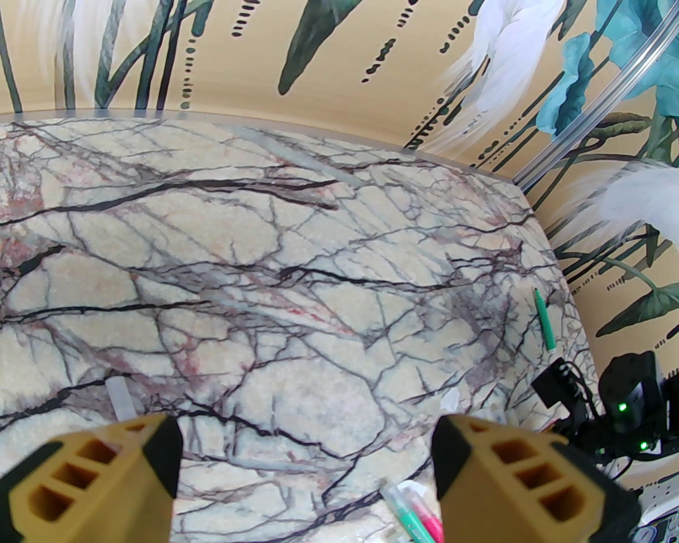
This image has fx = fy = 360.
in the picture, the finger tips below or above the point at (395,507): above
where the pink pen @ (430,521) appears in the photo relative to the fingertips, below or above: below
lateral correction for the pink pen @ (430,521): right
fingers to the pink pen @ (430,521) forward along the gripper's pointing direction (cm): 4
